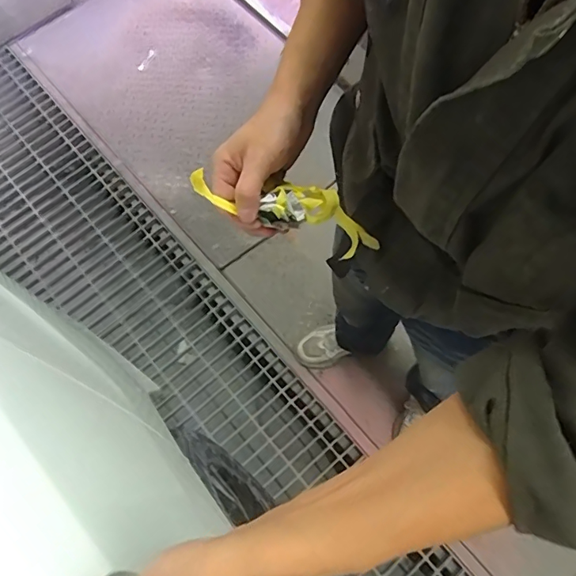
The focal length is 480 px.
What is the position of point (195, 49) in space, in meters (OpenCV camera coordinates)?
(-0.323, -0.835, 1.692)

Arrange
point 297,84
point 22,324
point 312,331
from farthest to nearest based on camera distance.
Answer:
1. point 312,331
2. point 22,324
3. point 297,84

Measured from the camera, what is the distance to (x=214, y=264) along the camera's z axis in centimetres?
146.0

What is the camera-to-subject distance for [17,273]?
140.8cm

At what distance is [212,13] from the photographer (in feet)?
5.717

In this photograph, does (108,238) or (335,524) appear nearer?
(335,524)

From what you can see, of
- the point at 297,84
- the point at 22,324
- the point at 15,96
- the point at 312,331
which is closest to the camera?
the point at 297,84

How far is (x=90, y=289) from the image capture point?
4.683ft

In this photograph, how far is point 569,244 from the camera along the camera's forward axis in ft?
0.788

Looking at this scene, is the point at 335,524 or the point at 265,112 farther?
the point at 265,112

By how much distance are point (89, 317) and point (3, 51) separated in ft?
3.181

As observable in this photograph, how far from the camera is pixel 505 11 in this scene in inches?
9.16

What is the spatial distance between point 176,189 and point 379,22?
1.342 meters

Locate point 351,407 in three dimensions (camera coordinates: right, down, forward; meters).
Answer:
(0.175, 0.328, 1.332)

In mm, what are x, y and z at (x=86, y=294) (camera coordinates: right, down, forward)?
(-593, 20, 1424)

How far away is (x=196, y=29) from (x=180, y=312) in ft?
3.394

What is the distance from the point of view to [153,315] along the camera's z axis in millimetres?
1406

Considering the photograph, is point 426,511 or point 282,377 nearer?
point 426,511

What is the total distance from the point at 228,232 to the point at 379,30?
1191 millimetres

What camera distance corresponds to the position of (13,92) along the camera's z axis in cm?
160.1

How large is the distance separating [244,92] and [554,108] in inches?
60.62

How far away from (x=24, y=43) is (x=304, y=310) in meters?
1.313

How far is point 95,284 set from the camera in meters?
1.430
